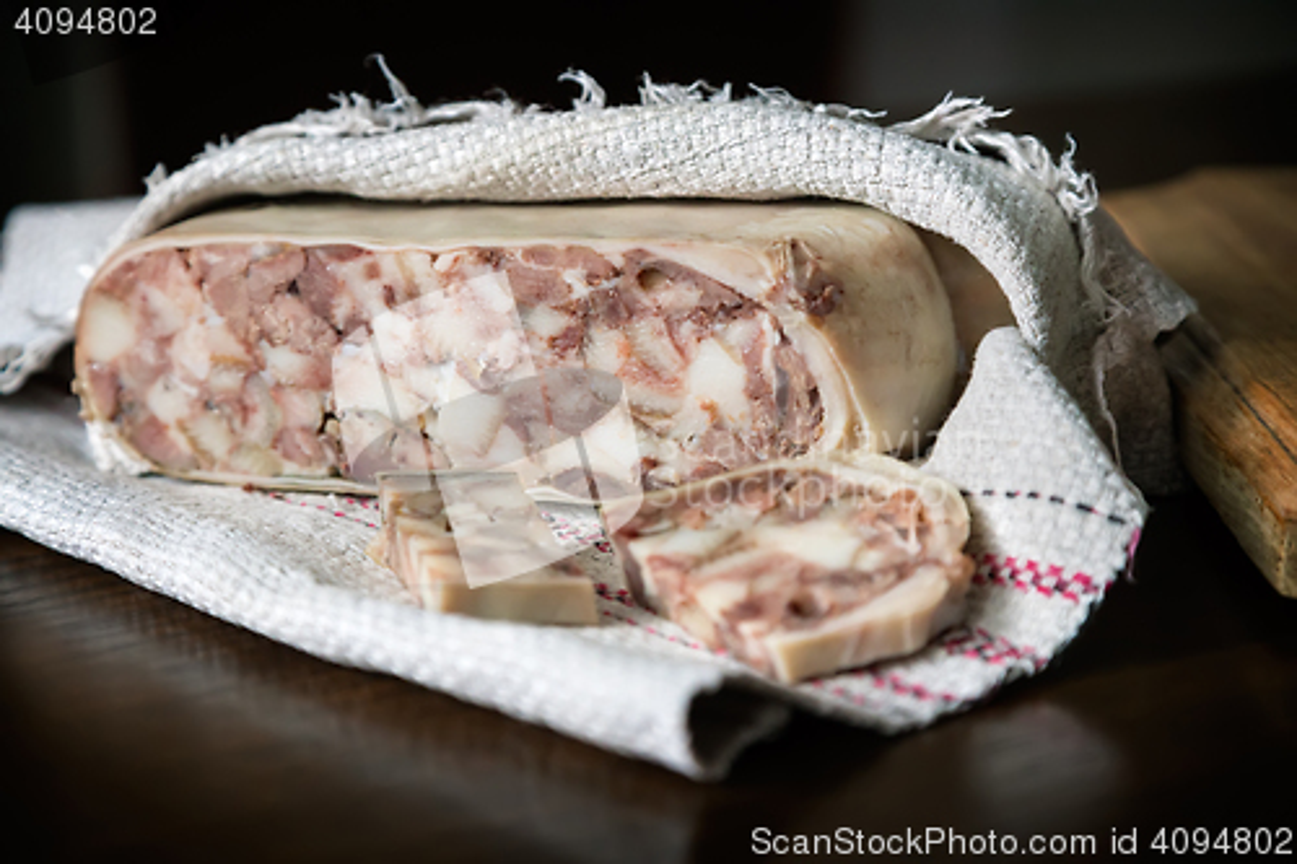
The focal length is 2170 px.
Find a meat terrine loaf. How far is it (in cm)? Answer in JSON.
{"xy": [496, 317], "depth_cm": 44.8}
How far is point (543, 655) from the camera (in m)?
0.361
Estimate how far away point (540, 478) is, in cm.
45.5
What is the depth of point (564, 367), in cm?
44.9
